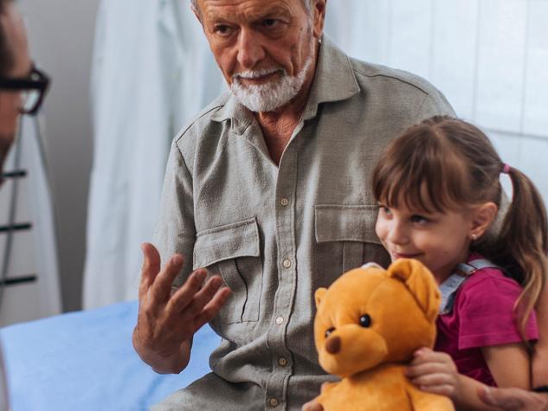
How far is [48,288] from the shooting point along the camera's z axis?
3201mm

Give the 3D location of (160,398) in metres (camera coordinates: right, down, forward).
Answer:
(-0.20, 0.35, 2.02)

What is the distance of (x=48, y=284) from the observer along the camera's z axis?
3.20 m

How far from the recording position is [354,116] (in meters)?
1.71

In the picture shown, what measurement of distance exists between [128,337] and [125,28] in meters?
0.99

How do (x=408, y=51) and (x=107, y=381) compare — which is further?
(x=408, y=51)

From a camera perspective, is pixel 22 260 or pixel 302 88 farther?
pixel 22 260

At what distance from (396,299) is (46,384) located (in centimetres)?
99

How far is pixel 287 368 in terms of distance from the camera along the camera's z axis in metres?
1.73

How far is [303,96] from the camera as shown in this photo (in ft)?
5.71

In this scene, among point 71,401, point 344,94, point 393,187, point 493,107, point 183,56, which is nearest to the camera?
point 393,187

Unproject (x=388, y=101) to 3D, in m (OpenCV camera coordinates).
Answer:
(0.17, -0.15, 1.71)

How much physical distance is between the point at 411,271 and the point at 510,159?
1.21 metres

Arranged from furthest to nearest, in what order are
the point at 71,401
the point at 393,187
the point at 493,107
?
the point at 493,107, the point at 71,401, the point at 393,187

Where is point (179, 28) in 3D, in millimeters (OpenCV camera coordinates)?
(-250, -470, 2992)

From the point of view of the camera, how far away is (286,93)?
170 cm

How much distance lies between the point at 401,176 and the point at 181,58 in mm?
1707

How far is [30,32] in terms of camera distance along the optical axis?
3.34m

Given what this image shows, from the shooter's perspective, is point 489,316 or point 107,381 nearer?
point 489,316

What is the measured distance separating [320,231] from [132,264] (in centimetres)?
146

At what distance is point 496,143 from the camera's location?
251 cm

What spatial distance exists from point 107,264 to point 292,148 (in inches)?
58.4

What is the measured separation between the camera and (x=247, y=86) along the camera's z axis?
66.9 inches
